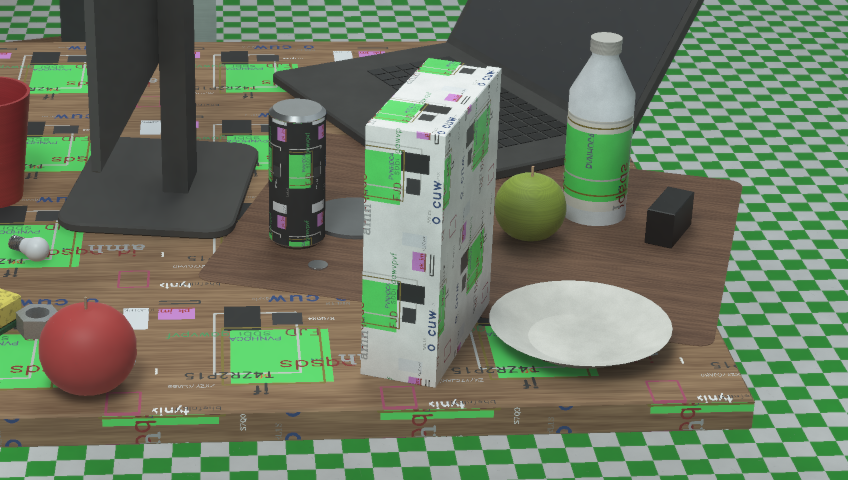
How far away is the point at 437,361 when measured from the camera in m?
1.545

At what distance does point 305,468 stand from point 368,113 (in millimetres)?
747

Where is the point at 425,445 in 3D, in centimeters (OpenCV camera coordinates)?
(0.2, 29.4, 271.5)

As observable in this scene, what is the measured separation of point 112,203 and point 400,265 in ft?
1.418

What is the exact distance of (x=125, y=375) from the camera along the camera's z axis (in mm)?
1513

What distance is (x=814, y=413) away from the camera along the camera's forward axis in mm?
2833

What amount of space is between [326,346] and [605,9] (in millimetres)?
655

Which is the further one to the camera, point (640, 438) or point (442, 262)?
point (640, 438)

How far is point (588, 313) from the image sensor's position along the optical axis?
167.2cm

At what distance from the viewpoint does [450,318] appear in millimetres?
1565

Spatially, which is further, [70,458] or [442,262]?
[70,458]

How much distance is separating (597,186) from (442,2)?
2.758 m

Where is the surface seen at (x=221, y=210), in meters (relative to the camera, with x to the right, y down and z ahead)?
(-0.196, -0.028, 1.832)

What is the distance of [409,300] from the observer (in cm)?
152.7

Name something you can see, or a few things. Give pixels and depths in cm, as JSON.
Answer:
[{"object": "nut", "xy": [33, 319], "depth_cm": 160.4}, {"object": "can", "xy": [297, 173], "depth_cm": 174.4}]

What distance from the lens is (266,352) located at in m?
1.600

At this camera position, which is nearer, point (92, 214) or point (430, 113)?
point (430, 113)

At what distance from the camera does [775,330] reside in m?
3.070
